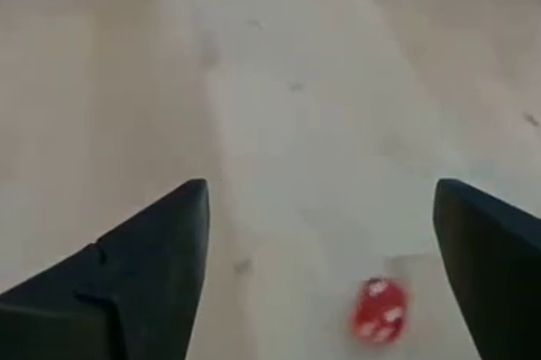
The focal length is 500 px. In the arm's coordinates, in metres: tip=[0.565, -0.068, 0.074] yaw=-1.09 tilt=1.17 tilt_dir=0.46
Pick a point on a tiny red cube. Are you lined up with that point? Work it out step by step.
Tiny red cube: at (379, 310)
Where the gripper would land if lowered vertically: (295, 322)
Offset right in the image ≈ 0.025 m
Offset up in the image ≈ 0.002 m
Image right, in the arm's axes = (cos(yaw), sin(yaw)) = (cos(-1.09), sin(-1.09)) = (0.462, -0.887)
Image up, in the arm's axes = (-sin(yaw), cos(yaw)) = (0.887, 0.462)
Move = offset right × image right + offset up × image up = 0.025 × (0.462, -0.887) + 0.002 × (0.887, 0.462) = (0.013, -0.021) m
New position = tip + move = (0.565, -0.068) + (0.013, -0.021) = (0.578, -0.089) m
Distance to move = √(0.013² + (-0.021)²) = 0.025 m
Lined up (within 0.02 m)? 0.025 ≥ 0.02, so no
